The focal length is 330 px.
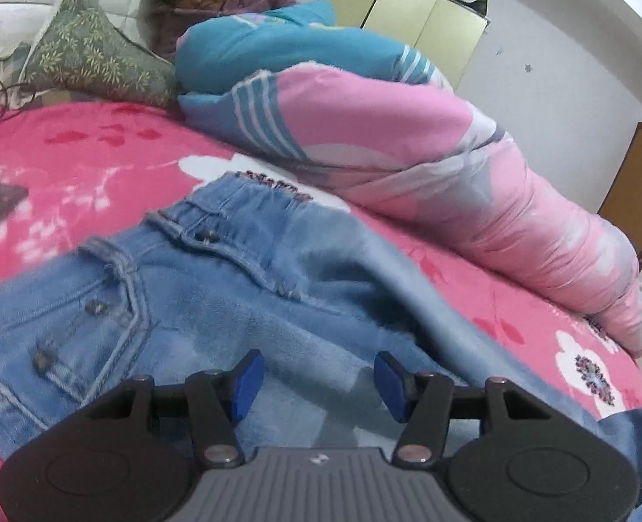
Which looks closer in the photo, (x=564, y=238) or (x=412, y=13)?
(x=564, y=238)

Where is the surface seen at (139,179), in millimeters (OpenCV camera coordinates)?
(-200, -93, 317)

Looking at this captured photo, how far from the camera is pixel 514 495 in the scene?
40 millimetres

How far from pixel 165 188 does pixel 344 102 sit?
11.45 inches

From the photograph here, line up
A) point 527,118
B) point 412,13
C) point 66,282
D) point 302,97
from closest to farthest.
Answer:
point 66,282 → point 302,97 → point 412,13 → point 527,118

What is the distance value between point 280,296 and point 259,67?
48.2cm

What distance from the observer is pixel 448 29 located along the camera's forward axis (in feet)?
5.338

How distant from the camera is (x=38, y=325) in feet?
0.356

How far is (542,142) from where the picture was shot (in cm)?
209.5

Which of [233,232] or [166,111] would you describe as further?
[166,111]

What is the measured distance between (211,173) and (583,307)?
879mm

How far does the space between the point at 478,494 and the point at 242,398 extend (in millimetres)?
78

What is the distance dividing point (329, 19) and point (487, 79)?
191.6cm

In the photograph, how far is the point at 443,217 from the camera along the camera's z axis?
20.60 inches

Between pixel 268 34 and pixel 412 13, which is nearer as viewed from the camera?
pixel 268 34

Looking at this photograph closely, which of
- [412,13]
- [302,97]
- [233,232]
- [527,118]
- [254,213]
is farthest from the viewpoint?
[527,118]

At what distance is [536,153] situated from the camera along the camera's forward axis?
7.046 feet

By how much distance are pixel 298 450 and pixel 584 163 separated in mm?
3112

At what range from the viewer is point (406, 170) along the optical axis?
1.657 ft

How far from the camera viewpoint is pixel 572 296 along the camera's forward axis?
1.963 feet

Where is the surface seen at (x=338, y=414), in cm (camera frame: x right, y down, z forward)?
(0.8, 7.2, 14.3)

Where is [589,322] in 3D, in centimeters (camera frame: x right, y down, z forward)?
(77.0, 16.1, 69.4)

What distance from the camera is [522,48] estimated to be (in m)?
1.833
